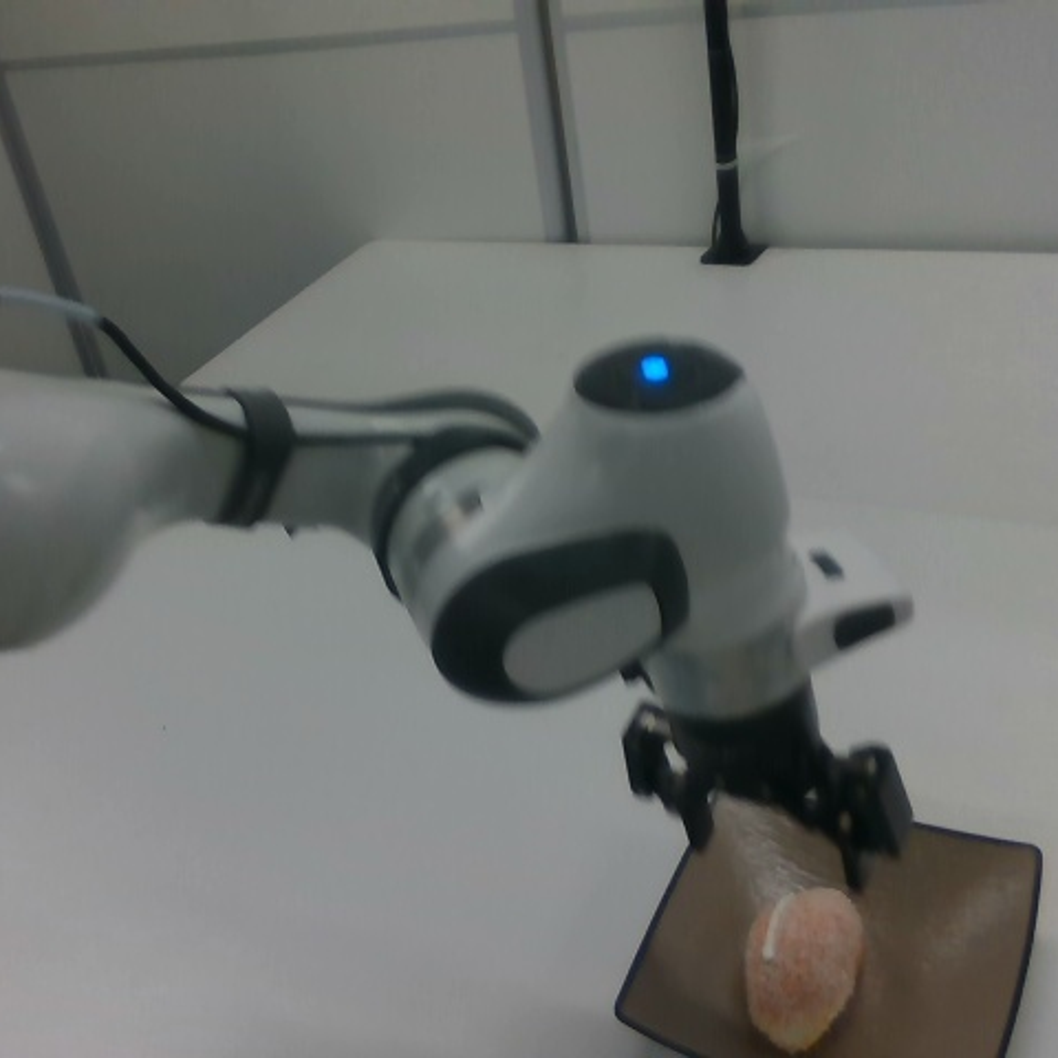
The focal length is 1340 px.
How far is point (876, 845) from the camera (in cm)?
69.0
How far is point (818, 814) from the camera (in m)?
0.706
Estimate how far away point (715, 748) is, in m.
0.659
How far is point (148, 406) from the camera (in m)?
0.543
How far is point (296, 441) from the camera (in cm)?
60.9
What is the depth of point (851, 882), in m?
0.726
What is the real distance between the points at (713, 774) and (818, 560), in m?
0.121
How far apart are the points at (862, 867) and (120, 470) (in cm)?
45.8
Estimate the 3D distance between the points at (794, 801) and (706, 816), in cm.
9.6
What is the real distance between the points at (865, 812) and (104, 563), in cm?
40.5
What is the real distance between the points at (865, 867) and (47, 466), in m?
0.487
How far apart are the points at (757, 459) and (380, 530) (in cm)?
17.5
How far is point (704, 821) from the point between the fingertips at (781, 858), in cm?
4.7
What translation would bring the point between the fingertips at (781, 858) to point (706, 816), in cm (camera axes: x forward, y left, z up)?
1.6, 4.0, 2.1
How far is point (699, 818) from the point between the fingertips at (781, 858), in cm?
5.0
